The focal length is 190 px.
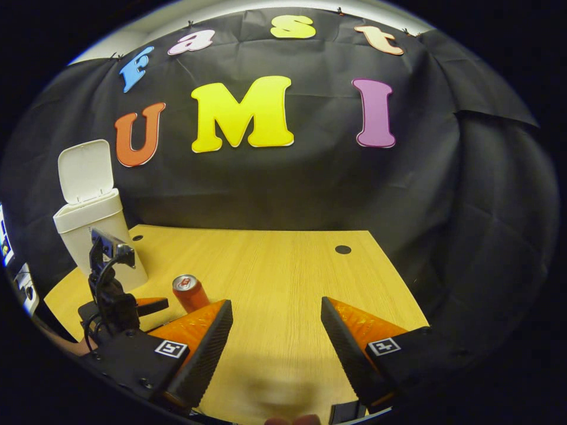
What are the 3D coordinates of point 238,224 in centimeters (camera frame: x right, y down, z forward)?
(-17.8, 5.1, 72.9)

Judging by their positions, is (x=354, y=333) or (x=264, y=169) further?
(x=264, y=169)

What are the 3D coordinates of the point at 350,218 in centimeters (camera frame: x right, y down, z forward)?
(26.2, 2.6, 70.7)

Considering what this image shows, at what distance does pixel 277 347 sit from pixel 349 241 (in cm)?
50.5

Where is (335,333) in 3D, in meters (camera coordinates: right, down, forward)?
(0.036, 0.091, 0.098)

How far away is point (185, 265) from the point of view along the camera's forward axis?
50.2 cm

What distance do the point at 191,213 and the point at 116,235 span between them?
39.5 centimetres

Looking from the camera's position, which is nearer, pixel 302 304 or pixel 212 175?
pixel 302 304

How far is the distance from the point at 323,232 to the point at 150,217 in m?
0.770

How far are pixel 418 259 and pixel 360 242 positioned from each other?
17.41 inches

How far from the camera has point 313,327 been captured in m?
0.313

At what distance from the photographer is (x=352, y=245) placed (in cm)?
64.1

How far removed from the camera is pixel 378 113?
515 millimetres

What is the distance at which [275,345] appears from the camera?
270 mm

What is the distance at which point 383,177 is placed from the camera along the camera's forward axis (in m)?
0.622

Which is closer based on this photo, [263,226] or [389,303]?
[389,303]

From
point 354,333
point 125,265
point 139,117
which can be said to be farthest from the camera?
point 139,117

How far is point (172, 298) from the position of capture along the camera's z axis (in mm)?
361

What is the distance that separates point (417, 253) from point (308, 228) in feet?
1.937

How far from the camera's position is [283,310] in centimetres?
36.3

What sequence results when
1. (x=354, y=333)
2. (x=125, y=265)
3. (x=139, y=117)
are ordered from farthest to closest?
(x=139, y=117)
(x=125, y=265)
(x=354, y=333)

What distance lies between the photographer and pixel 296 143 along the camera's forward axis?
574mm

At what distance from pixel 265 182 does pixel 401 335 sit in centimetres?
61.5
